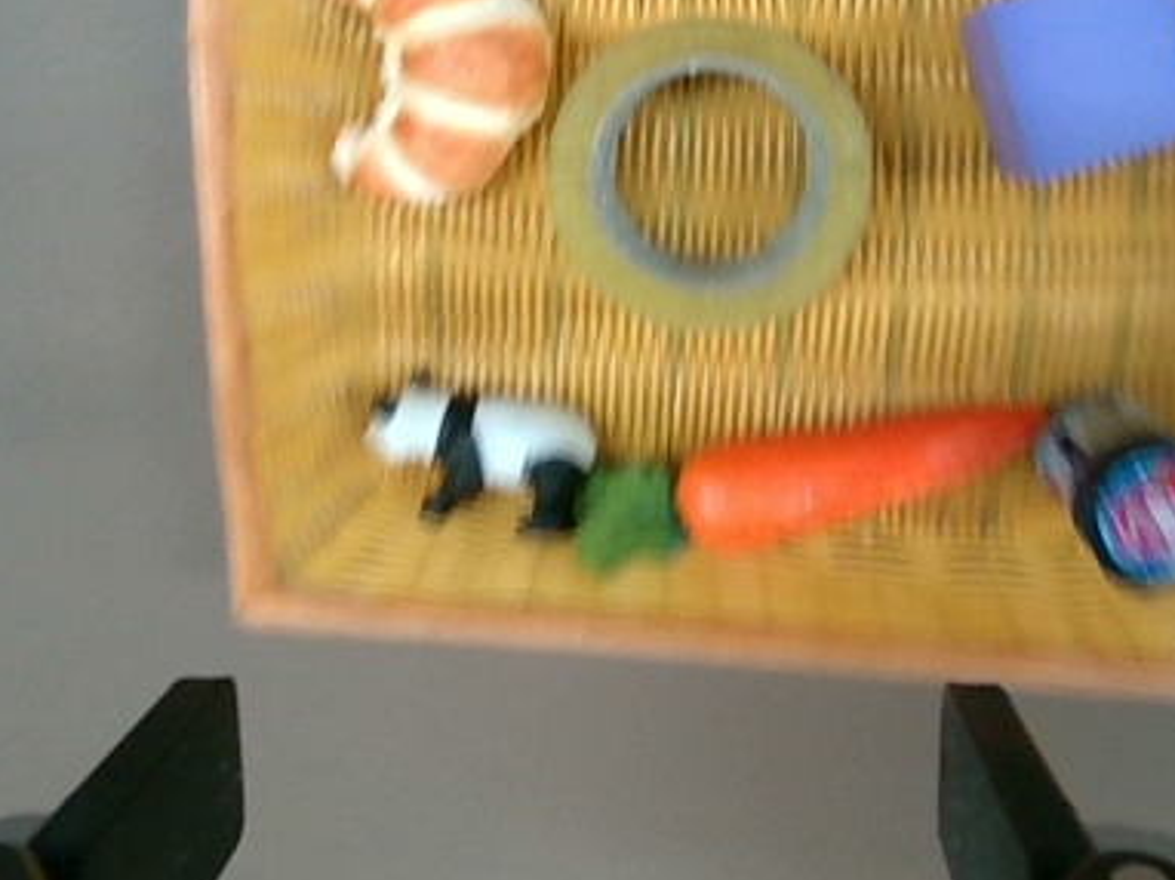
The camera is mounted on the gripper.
Which way, left or right, should the croissant at pixel (466, 44) be dragged across the image to reach the tape at pixel (678, 290)? right
if the fingers only open to 0.3 m, is the tape at pixel (678, 290) too wide for them? Yes or no? No
In this photo, which way must the tape at pixel (678, 290) travel vertically to reach the croissant at pixel (466, 44): up or down? up
